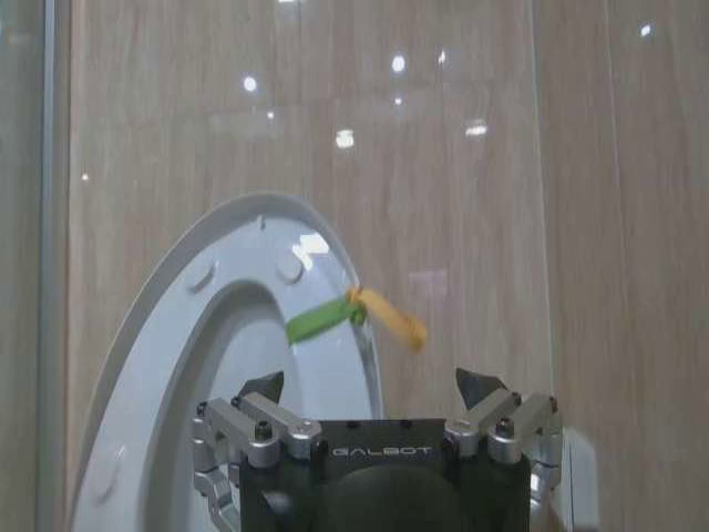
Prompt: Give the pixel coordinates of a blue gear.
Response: No blue gear visible.

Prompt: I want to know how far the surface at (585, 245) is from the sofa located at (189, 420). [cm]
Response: Not visible.

